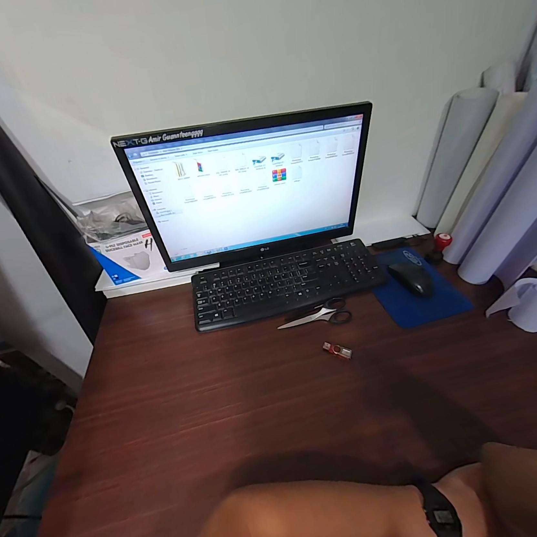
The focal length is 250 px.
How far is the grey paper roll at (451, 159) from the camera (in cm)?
65.6
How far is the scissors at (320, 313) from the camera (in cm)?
54.2
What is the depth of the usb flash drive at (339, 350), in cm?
48.0
